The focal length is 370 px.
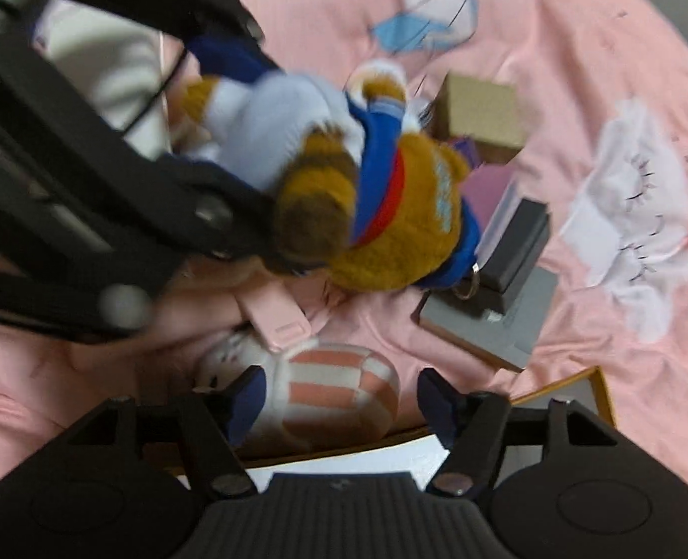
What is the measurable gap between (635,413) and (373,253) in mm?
271

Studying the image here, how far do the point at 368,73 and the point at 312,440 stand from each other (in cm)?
23.5

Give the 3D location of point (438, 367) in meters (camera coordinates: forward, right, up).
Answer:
(0.250, 0.065, -0.061)

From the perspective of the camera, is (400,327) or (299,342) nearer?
(299,342)

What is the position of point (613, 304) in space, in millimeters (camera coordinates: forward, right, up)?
(263, 232, -21)

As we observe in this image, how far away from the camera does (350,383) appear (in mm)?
167

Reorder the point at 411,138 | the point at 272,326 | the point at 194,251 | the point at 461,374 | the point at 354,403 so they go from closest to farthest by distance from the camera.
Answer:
the point at 194,251 → the point at 411,138 → the point at 354,403 → the point at 272,326 → the point at 461,374

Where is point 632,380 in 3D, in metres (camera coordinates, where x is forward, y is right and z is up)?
(0.238, 0.241, -0.083)

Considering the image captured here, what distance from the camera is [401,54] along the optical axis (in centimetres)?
25.1

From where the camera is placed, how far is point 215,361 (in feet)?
0.625

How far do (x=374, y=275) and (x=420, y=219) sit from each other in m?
0.028

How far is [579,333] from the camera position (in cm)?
24.5

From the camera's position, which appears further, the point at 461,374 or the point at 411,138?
the point at 461,374

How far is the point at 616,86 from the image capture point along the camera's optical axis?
0.879 ft

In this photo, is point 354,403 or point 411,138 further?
point 354,403

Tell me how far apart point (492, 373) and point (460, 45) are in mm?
264

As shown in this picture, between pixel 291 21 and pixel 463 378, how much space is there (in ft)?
0.846

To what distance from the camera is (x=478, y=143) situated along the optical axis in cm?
25.0

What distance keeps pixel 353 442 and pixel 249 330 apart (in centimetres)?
7.8

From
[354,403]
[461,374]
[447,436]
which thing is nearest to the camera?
[447,436]

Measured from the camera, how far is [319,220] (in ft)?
0.236

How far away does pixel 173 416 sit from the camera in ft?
0.272

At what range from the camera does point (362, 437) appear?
0.528 ft
